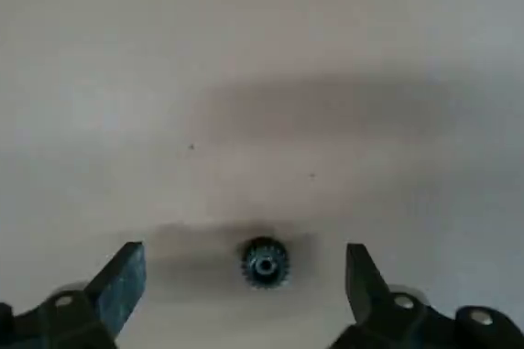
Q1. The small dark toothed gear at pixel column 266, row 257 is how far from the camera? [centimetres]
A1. 16.2 centimetres

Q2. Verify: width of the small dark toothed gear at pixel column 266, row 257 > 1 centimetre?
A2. yes

